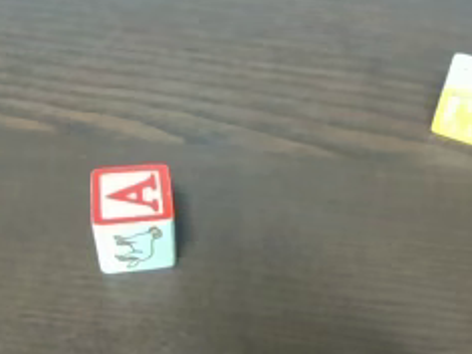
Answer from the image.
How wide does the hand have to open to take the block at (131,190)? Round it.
3 cm
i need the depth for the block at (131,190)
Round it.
25 cm
